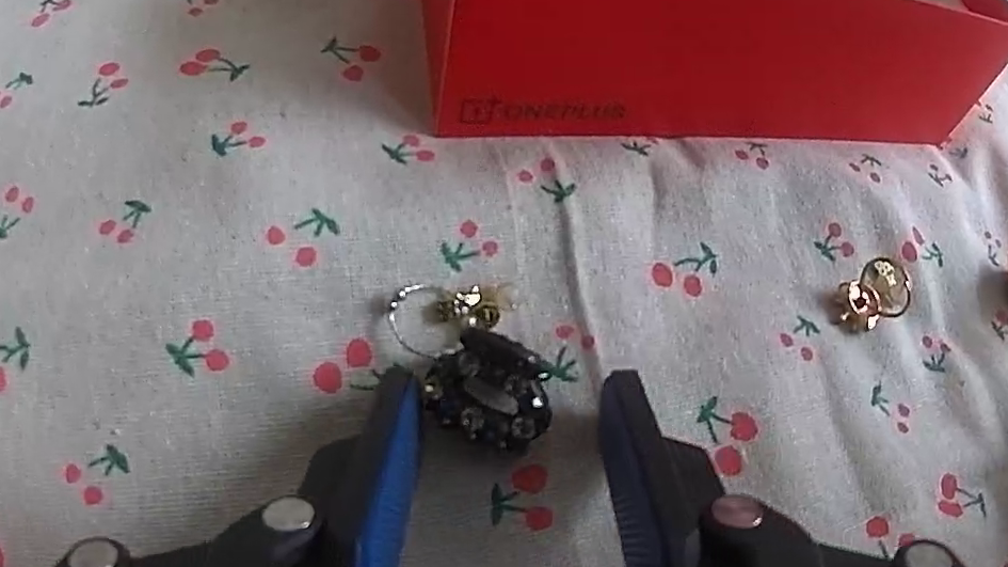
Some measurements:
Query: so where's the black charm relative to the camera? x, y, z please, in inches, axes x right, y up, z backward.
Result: (-0.2, -1.2, -4.5)
